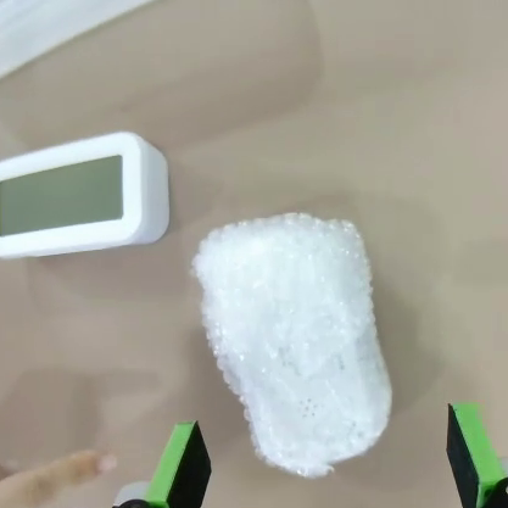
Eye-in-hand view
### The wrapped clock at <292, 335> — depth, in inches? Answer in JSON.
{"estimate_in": 9.2}

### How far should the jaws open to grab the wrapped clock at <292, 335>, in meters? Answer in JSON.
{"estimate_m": 0.092}

